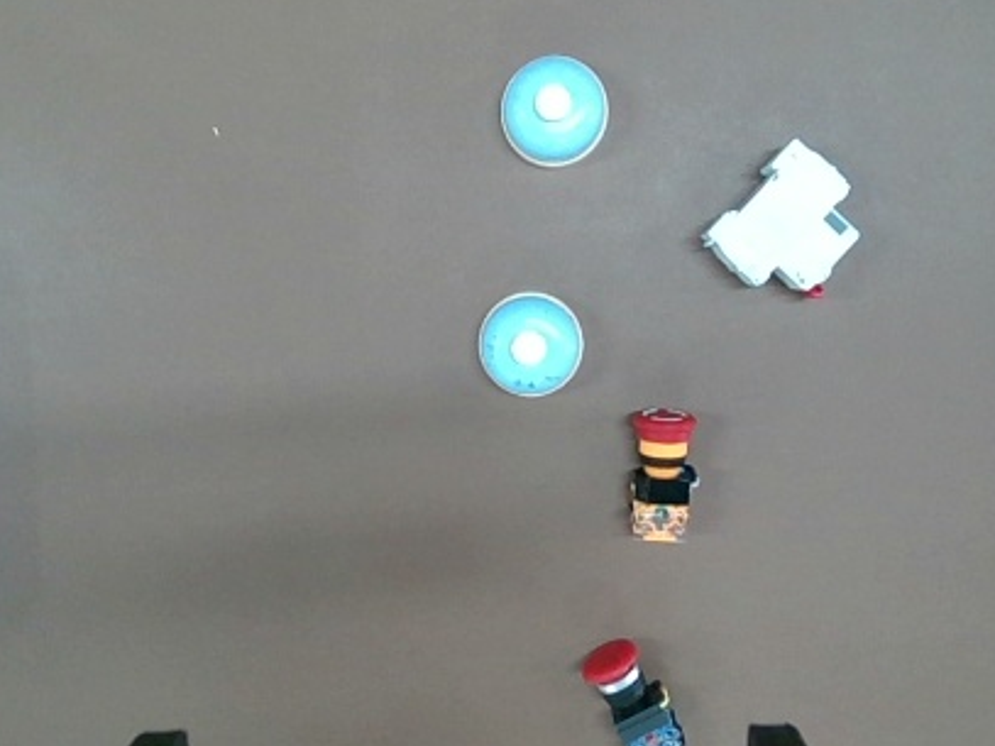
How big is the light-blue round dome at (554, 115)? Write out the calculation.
Actual size ≈ 6.2 cm
Edge pixels: (554, 55), (554, 165)
Size in the image = 165 - 55 = 110 px
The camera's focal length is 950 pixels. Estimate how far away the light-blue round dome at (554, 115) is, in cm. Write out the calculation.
Distance = focal length * actual size / size in the image = 950 * 6.2 / 110 = 53.5 cm
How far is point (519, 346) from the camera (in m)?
0.563
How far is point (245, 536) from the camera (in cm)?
61.3
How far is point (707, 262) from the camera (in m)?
0.577
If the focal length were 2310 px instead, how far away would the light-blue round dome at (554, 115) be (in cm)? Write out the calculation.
Distance = focal length * actual size / size in the image = 2310 * 6.2 / 110 = 130.2 cm
